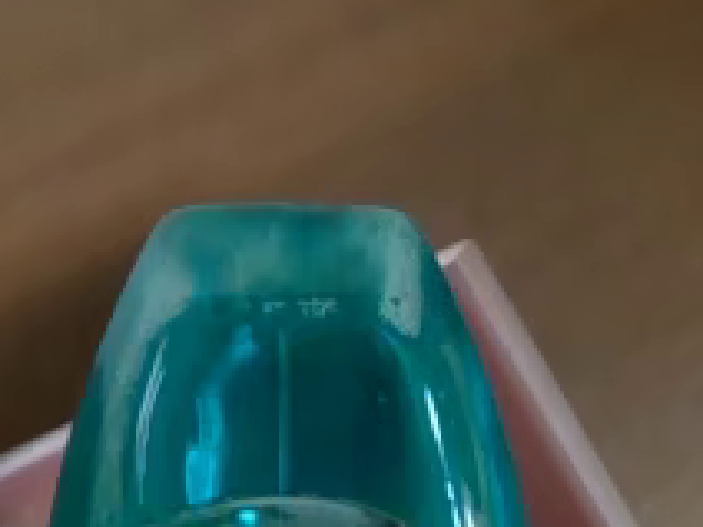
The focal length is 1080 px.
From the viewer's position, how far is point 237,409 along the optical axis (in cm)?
8.3

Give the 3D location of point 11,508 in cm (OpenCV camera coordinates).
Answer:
(-9.3, 6.7, 29.1)

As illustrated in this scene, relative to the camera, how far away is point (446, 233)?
0.421m

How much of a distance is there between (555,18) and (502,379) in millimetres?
198

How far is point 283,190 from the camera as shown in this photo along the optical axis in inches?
16.39

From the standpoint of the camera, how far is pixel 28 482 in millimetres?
290

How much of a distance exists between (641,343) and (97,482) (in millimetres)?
359

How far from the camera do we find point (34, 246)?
394mm

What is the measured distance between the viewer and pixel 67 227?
398mm

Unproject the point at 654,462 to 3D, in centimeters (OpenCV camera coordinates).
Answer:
(11.1, 7.3, 40.3)

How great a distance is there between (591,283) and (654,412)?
5.4cm

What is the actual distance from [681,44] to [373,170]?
0.148 m

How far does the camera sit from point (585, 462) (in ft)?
1.013

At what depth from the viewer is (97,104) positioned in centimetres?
41.6

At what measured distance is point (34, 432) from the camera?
1.222ft

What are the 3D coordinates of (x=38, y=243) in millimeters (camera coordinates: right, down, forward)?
(-116, -7, 394)
